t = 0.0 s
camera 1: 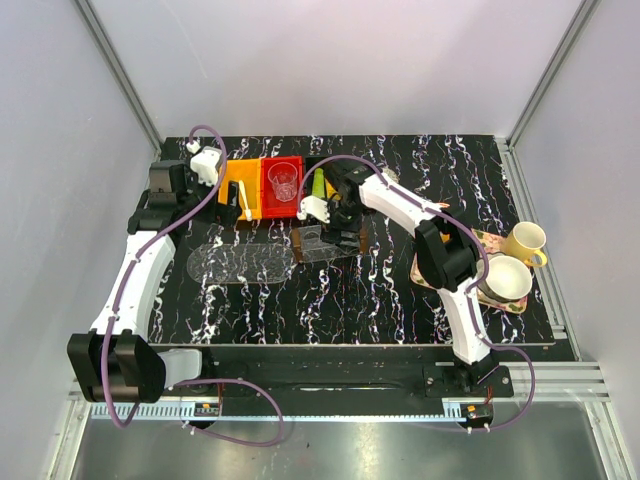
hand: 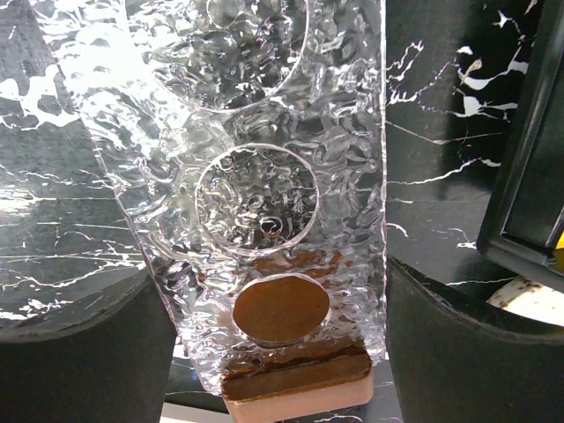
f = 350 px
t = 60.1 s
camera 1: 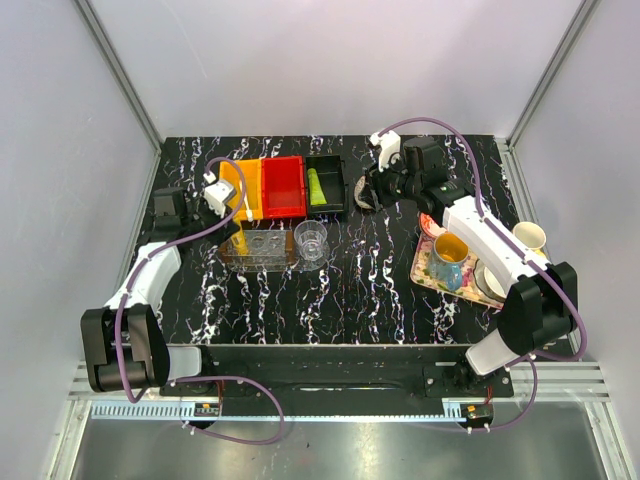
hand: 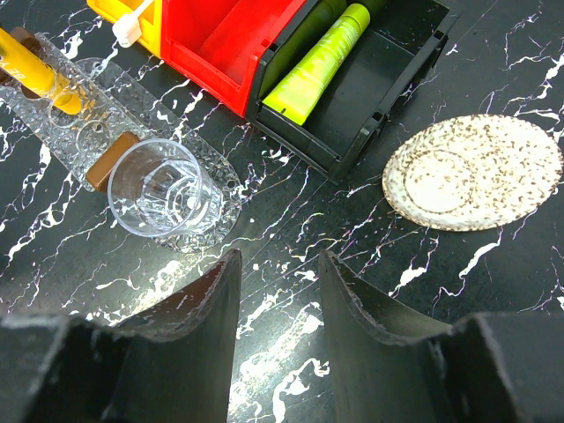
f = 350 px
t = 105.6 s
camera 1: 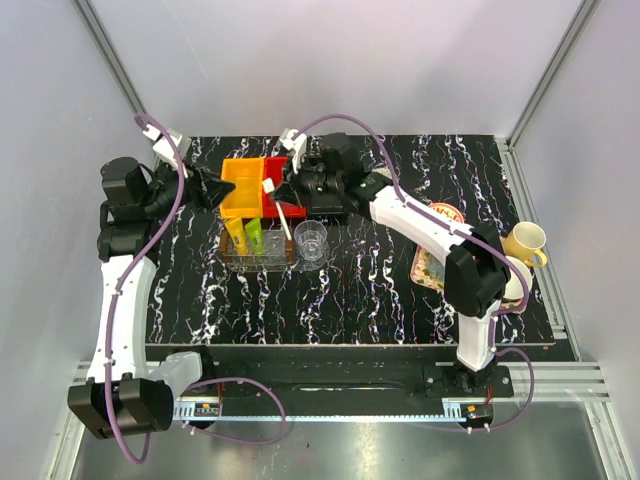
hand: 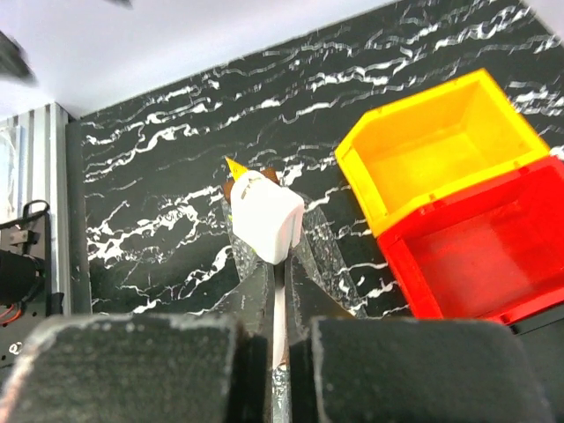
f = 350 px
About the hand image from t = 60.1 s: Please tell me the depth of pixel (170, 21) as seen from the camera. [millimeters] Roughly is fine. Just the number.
346
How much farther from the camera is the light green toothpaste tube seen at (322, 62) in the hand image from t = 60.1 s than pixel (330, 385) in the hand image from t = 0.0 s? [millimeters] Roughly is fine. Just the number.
211
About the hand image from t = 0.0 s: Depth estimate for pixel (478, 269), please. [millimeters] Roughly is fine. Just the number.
203
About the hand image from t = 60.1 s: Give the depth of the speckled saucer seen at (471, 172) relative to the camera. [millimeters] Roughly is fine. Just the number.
341
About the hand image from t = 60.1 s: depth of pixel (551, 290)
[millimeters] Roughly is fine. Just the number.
322
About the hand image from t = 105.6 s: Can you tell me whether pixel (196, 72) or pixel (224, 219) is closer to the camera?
pixel (224, 219)
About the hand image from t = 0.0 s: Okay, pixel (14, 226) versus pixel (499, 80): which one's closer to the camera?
pixel (499, 80)
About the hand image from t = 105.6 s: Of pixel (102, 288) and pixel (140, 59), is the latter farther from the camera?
yes
